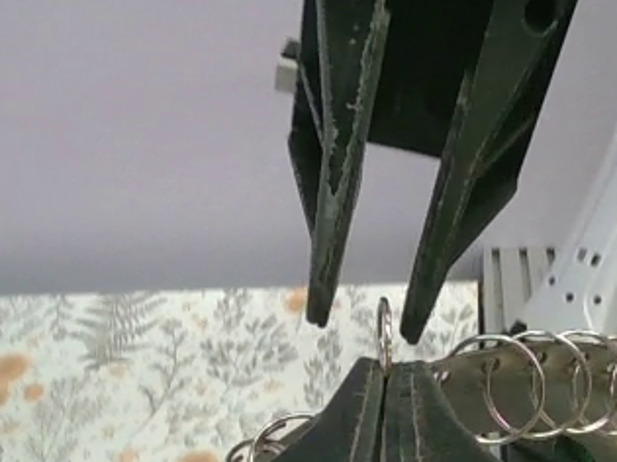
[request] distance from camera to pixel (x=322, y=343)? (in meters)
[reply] 0.753 meters
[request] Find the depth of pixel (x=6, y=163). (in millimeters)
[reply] 864 millimeters
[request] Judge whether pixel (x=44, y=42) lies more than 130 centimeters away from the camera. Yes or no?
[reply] No
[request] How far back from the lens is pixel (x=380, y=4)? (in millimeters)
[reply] 176 millimeters
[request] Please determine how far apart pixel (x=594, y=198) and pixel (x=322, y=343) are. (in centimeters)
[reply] 34.1 centimeters
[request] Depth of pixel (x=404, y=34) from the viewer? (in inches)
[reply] 8.2 inches
